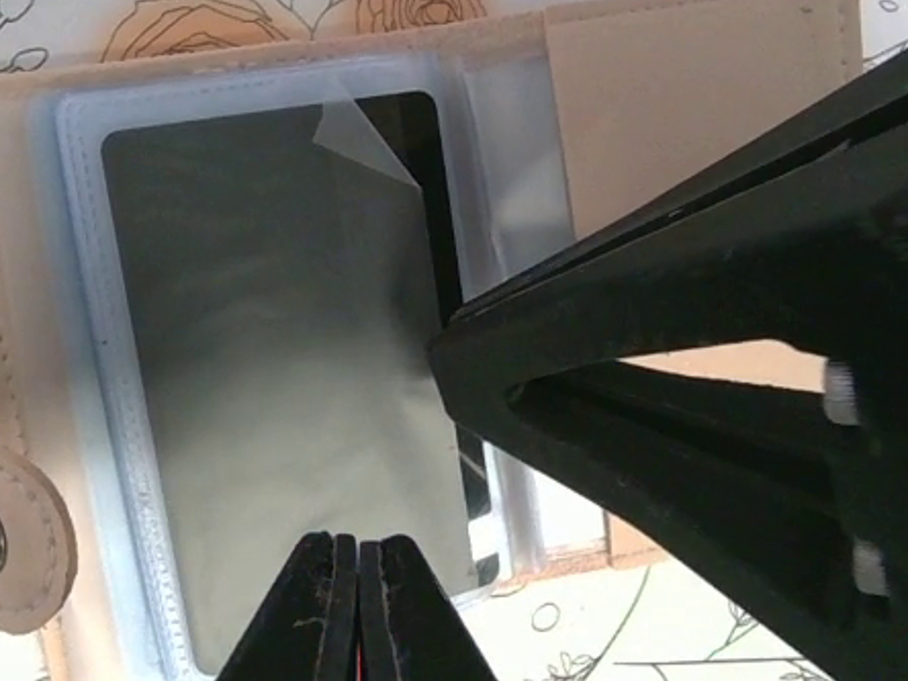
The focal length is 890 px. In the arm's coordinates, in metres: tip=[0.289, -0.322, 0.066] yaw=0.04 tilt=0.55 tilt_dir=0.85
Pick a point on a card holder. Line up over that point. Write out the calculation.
Card holder: pixel (645, 78)
Going straight down, the gripper lands at: (246, 472)
Error right in the picture ≈ 0.072 m
Error up in the picture ≈ 0.063 m
Picture right, in the arm's axes = (cos(yaw), sin(yaw)) = (cos(0.04), sin(0.04)) = (0.999, 0.040)
Picture up, in the arm's axes = (-sin(yaw), cos(yaw)) = (-0.040, 0.999)
Move = error right × picture right + error up × picture up = 0.072 × (0.999, 0.040) + 0.063 × (-0.040, 0.999) = (0.069, 0.066) m
Goal = tip + move = (0.289, -0.322) + (0.069, 0.066) = (0.358, -0.256) m
Distance to move = √(0.069² + 0.066²) = 0.095 m
Lined up to begin with (within 0.02 m)? 0.095 ≥ 0.02, so no
